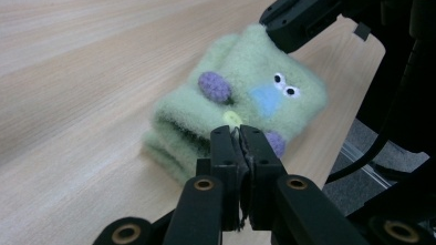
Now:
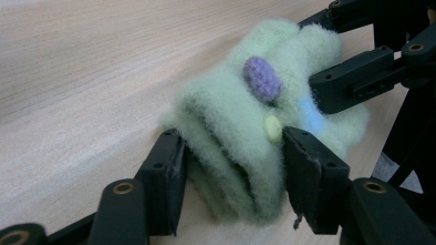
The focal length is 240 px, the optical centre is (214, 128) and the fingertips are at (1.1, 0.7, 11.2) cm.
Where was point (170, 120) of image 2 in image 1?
[150, 134]
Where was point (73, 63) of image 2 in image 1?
[73, 100]
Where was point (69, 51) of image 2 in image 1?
[69, 92]
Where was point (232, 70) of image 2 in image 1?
[190, 86]
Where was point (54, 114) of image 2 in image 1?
[62, 139]
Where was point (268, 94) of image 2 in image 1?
[220, 97]
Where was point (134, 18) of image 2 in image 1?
[116, 58]
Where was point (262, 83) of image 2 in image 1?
[212, 90]
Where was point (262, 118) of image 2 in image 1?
[221, 113]
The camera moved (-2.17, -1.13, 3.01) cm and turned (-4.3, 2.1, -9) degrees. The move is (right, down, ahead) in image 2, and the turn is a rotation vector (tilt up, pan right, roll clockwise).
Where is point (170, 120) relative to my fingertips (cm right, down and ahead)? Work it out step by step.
Match in image 1: (150, 134)
Lens distortion: small
Corrected for the turn = (150, 134) rotated by (4.3, -2.1, 9) degrees = (142, 105)
Parallax in x = 142 - 170 = -28 px
Pixels from centre = 142 - 214 = -72 px
Depth = (focal length × move right - pixels from centre × move ahead) / parallax = (240 × (-2.17) - (-72) × 3.01) / (-28) = (-520.8 - (-216.72)) / (-28) = -304.08 / (-28) = 10.9 cm
Right of the camera = (x - centre x) × depth / focal length = (170 - 214) × 10.9 / 240 = -2.0 cm
Down from the camera = (y - centre y) × depth / focal length = (120 - 128) × 10.9 / 240 = -0.4 cm
Offset = (right, down, depth) - fingertips = (-2.0, -0.4, 10.9) - (1.1, 0.7, 11.2) = (-3.1, -1.1, -0.3) cm
Between the fingers? maybe
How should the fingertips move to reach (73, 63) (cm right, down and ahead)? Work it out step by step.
Match in image 1: (73, 100)
Lens distortion: small
Corrected for the turn = (73, 100) rotated by (4.3, -2.1, 9) degrees = (66, 57)
Parallax in x = 66 - 73 = -7 px, too small to triangulate
Depth by eye ≈ 10.6 cm
Right of the camera = (x - centre x) × depth / focal length = (73 - 214) × 10.6 / 240 = -6.2 cm
Down from the camera = (y - centre y) × depth / focal length = (63 - 128) × 10.6 / 240 = -2.9 cm
Offset = (right, down, depth) - fingertips = (-6.2, -2.9, 10.6) - (1.1, 0.7, 11.2) = (-7.3, -3.6, -0.6) cm
Between the fingers? no
